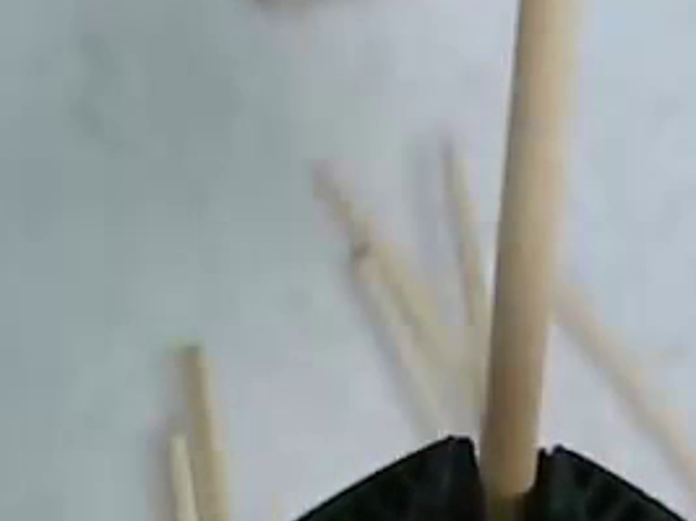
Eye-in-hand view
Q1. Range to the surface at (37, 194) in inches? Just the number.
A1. 10.8

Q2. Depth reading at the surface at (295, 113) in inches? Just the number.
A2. 11.4

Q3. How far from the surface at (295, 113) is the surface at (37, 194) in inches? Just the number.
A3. 2.4

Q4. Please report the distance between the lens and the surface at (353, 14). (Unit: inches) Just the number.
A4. 11.7

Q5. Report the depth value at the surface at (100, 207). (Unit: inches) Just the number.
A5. 10.8

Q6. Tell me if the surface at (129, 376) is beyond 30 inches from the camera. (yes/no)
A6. no

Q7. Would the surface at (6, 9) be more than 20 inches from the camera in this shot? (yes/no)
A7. no

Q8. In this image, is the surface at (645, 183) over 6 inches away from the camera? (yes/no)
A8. yes

